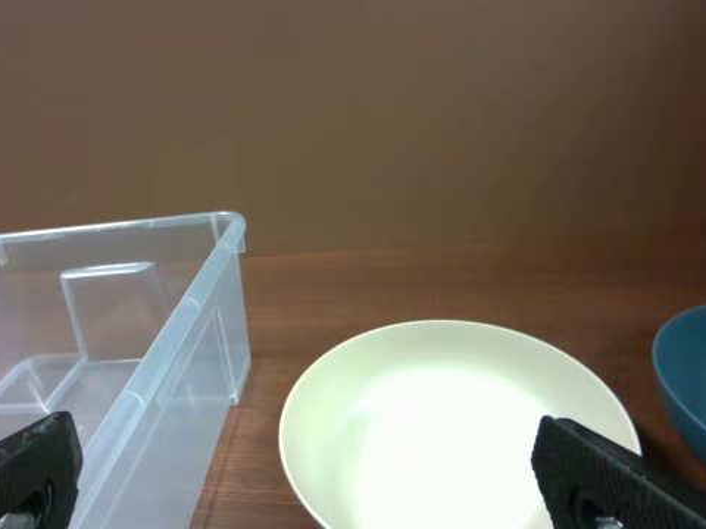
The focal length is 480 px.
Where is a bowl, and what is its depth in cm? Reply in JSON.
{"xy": [416, 406], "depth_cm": 35.5}
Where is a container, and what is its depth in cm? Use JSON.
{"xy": [80, 321], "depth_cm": 44.9}
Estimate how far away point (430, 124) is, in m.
0.549
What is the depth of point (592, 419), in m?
0.285
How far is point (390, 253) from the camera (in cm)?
60.4
